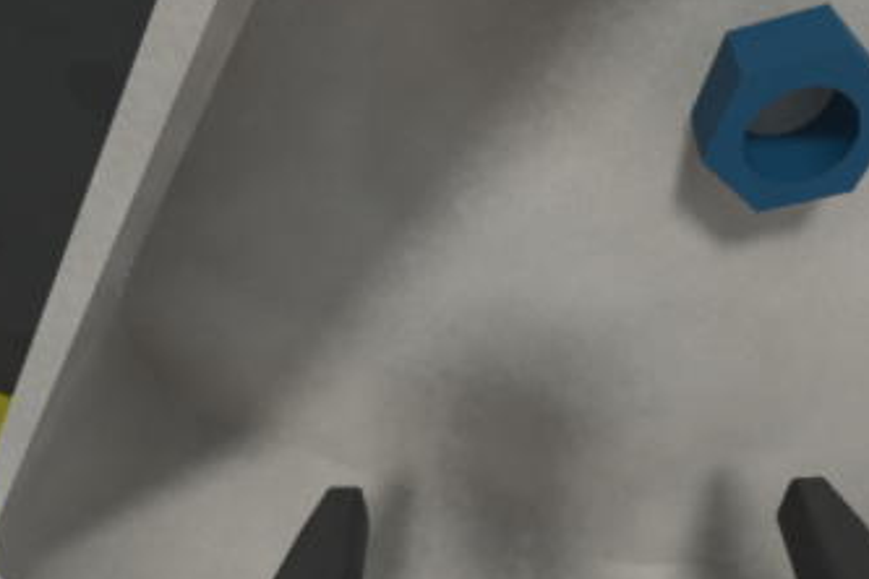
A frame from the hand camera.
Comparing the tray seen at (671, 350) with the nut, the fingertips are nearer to the tray.
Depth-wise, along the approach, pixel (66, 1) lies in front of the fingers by 3.2 centimeters.
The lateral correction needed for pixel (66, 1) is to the left.
